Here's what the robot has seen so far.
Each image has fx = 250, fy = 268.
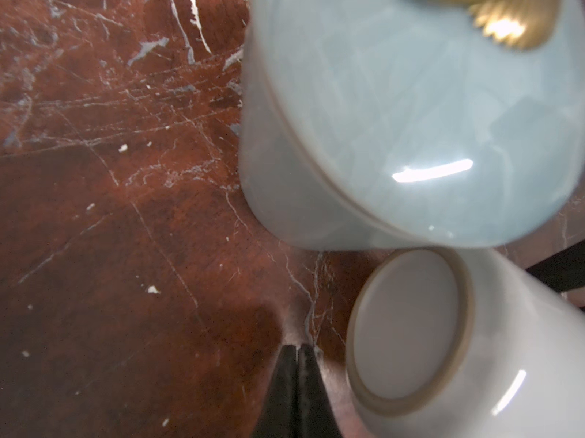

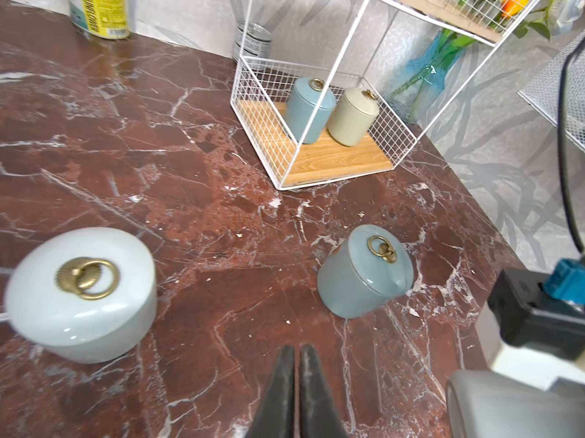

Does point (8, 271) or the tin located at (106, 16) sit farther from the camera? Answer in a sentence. Of the two, point (8, 271) and the tin located at (106, 16), the farther is the tin located at (106, 16).
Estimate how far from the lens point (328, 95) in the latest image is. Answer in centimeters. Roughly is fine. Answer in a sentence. Point (328, 95) in the latest image is at a depth of 40 centimeters.
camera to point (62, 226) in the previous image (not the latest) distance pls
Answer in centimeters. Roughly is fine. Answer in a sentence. Looking through the camera, point (62, 226) in the previous image (not the latest) is about 10 centimeters away.
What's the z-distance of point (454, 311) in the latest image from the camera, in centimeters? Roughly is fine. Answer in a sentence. The distance between the lens and point (454, 311) in the latest image is 38 centimeters.
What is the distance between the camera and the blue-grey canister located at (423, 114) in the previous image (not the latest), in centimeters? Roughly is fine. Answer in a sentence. The distance between the lens and the blue-grey canister located at (423, 114) in the previous image (not the latest) is 4 centimeters.
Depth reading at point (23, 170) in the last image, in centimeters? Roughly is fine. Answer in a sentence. The distance between the lens and point (23, 170) in the last image is 26 centimeters.
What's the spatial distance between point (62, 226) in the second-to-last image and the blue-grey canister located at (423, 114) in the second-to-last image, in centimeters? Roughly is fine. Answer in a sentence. Point (62, 226) in the second-to-last image and the blue-grey canister located at (423, 114) in the second-to-last image sit about 13 centimeters from each other.
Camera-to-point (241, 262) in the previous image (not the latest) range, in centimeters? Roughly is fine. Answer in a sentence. The distance from the camera to point (241, 262) in the previous image (not the latest) is 11 centimeters.
